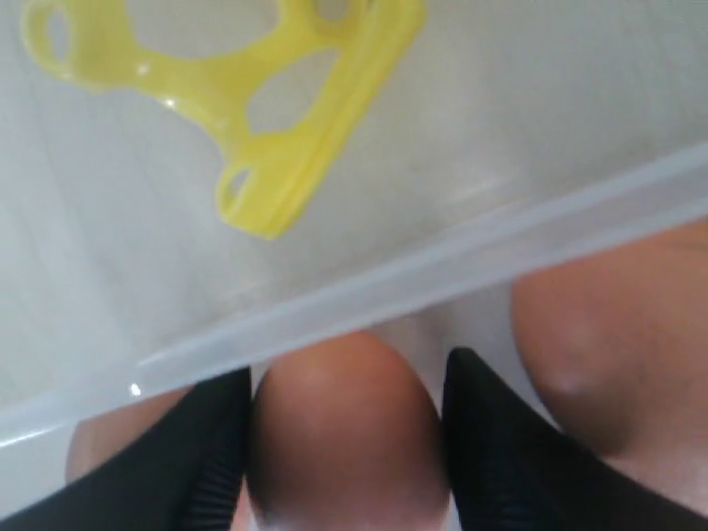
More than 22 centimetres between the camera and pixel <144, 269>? no
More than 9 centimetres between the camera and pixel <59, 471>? yes
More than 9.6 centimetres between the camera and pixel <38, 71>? yes
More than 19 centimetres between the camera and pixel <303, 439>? no
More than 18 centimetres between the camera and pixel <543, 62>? no
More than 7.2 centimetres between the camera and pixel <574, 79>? yes
